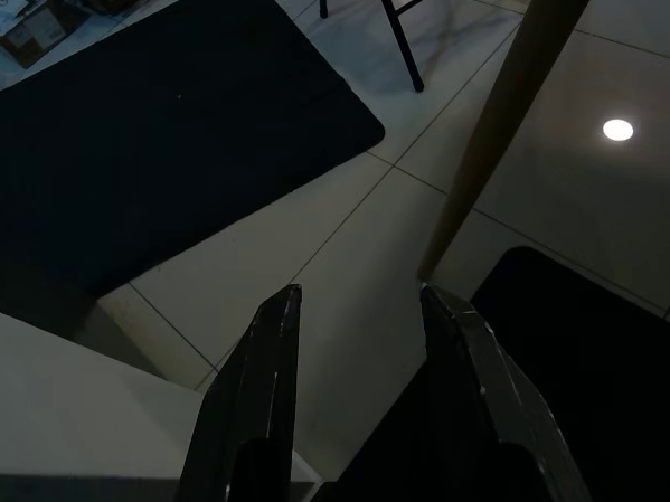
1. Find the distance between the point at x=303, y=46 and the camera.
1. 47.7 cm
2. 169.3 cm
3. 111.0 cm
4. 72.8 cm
3.
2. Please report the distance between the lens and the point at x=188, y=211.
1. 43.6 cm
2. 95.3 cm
2.
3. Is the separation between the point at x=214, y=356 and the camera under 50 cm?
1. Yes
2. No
2.
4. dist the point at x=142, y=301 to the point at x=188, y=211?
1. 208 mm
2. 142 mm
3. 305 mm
1.
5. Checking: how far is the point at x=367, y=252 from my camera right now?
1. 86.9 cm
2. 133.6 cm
1.
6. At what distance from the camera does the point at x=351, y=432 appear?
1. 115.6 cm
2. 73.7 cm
2.
